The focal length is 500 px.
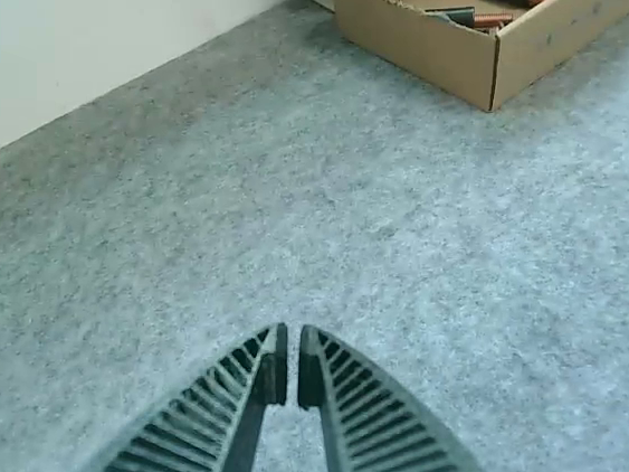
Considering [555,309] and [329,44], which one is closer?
[555,309]

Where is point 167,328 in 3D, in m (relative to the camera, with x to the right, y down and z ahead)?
(-0.073, 0.046, 0.250)

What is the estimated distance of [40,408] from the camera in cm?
23.5

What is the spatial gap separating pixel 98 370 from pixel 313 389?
0.536 ft

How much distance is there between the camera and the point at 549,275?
22.6cm

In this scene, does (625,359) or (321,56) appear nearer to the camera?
(625,359)

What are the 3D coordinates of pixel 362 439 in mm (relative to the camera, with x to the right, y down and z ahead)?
(9, 36, 90)

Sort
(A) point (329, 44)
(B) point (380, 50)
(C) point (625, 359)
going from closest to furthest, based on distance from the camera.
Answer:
(C) point (625, 359), (B) point (380, 50), (A) point (329, 44)

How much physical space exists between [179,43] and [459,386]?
1.138 feet

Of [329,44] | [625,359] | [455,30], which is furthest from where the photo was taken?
[329,44]

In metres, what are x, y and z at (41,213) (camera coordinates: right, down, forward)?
(-0.175, -0.015, 0.327)

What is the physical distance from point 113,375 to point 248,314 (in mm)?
69

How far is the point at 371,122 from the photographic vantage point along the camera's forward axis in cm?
31.7

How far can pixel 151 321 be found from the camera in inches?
10.01

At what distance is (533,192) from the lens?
25.6cm

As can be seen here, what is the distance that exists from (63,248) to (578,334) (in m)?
0.276

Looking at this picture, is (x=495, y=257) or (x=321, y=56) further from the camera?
(x=321, y=56)

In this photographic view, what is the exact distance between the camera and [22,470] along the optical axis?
0.218 m

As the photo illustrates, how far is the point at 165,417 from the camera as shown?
92 millimetres

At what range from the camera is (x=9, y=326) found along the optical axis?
0.272 metres

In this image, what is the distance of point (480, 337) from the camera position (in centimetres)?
21.3

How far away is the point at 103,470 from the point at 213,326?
167 millimetres
